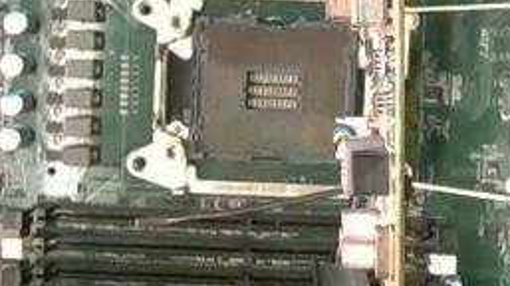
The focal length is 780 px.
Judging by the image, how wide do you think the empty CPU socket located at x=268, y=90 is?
5.7 centimeters
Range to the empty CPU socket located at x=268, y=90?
28.2 centimeters
